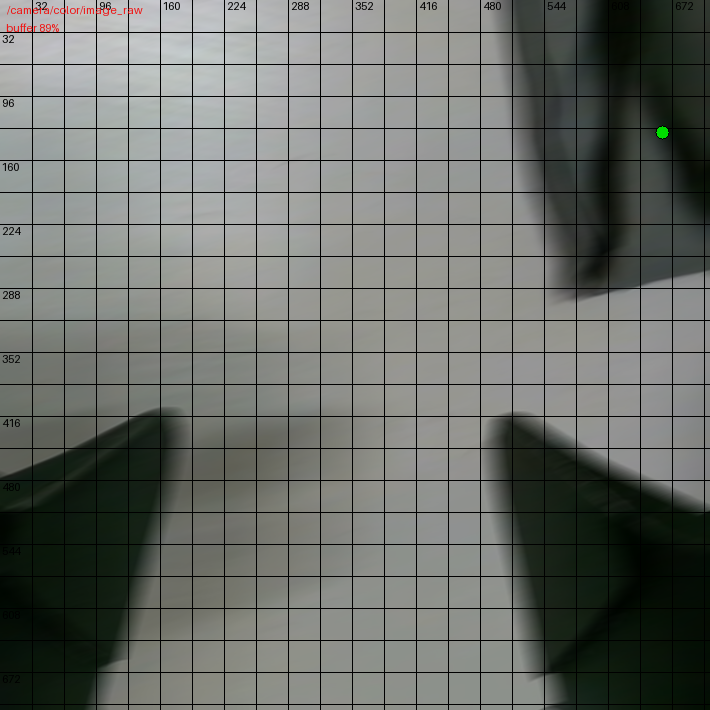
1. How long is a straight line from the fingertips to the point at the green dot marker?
22.0 centimeters
